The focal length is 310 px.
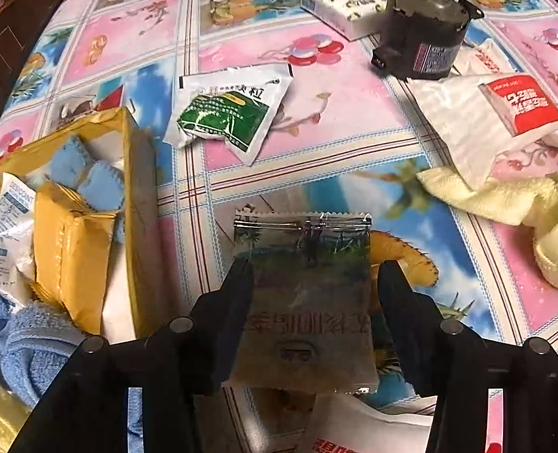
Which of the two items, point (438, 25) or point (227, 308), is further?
point (438, 25)

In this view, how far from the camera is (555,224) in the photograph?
4.04 inches

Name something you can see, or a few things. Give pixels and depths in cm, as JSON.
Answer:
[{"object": "dark foil snack packet", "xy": [306, 298], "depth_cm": 12.8}, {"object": "black motor", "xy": [424, 30], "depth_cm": 14.2}, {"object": "yellow box", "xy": [137, 187], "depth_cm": 14.0}, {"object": "white patterned pack", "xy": [344, 0], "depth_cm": 19.2}]

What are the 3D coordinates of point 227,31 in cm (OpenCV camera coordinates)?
(-4.9, -16.4, 22.6)

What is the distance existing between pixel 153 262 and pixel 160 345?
8.0cm

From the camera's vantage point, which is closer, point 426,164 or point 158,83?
point 426,164

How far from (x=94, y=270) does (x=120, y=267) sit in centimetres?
2.1

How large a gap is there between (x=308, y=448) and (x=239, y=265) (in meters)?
0.092

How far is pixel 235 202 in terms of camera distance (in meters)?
0.168

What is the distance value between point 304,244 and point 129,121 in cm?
11.3

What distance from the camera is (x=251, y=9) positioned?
237 millimetres

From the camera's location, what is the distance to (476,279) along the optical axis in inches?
5.43

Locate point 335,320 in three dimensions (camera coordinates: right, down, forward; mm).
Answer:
(23, 40, 124)

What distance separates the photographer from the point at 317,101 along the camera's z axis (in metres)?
0.187

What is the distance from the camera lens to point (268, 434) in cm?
12.4

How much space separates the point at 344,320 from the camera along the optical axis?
0.124 m

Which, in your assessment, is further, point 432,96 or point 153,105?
point 153,105

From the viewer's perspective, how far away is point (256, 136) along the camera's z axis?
17.1cm
